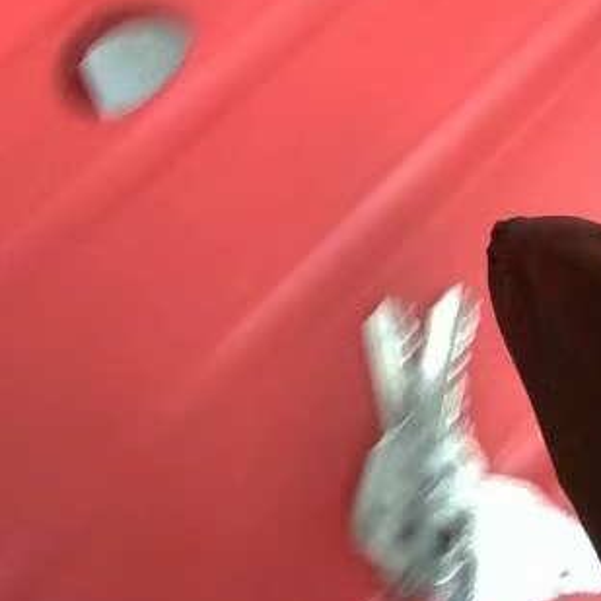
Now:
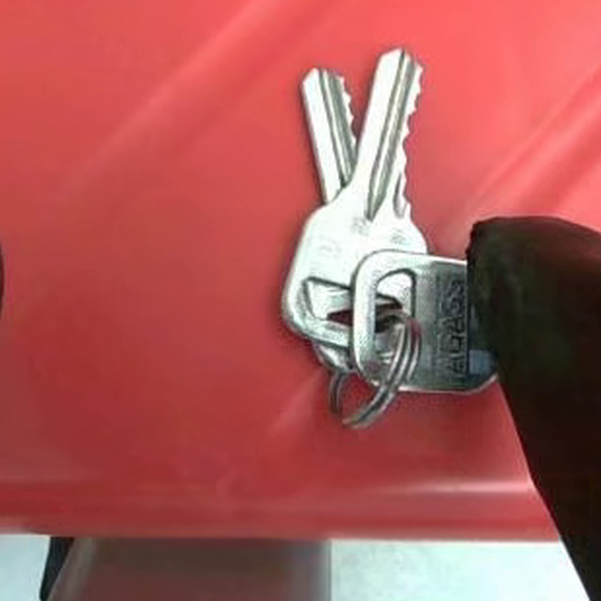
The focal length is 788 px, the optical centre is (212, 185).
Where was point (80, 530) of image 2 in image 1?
out of view
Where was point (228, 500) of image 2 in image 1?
out of view
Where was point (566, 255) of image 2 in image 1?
on the gripper
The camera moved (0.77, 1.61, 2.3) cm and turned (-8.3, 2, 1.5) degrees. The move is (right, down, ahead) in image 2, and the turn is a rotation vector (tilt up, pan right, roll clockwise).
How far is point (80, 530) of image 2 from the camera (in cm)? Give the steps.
Same point in image 1: out of view, so can't triangulate
Estimated depth ≈ 10.6 cm
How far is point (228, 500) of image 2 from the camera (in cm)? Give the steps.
Same point in image 1: out of view, so can't triangulate
Estimated depth ≈ 10.5 cm
